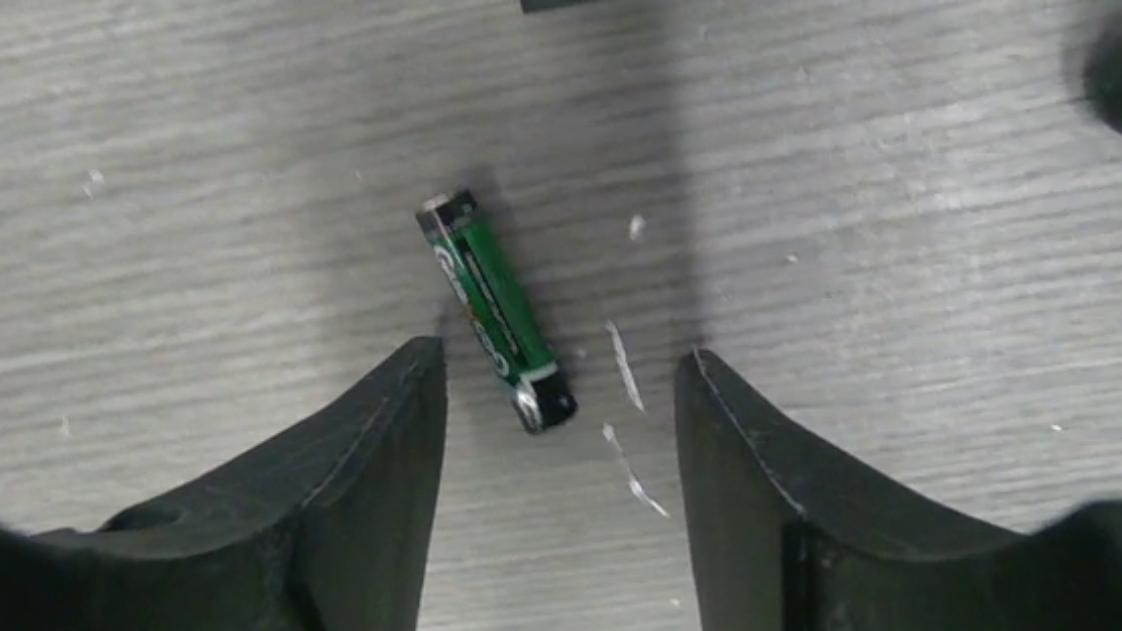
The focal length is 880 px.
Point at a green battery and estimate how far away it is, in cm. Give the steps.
Position in the image: (449, 216)
Edges: (439, 197), (556, 424)
Apparent span = sqrt((556 - 439)**2 + (424 - 197)**2) = 255 px
Physical span ~ 4.3 cm
Depth = focal length * physical span / apparent span = 880 * 4.3 / 255 = 14.8 cm
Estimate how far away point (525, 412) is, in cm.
14.7
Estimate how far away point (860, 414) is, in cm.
15.3
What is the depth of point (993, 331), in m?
0.147
